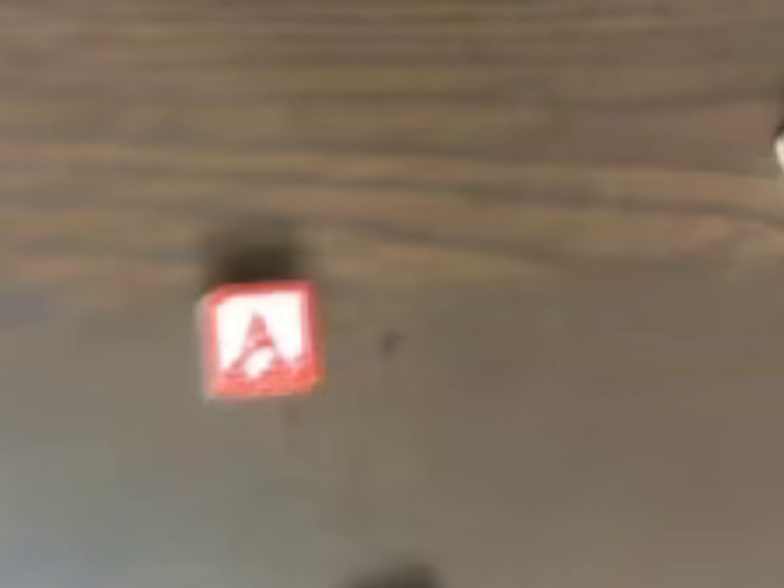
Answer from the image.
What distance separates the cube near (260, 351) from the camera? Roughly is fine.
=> Approximately 13 in.
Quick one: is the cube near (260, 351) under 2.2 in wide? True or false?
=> True.
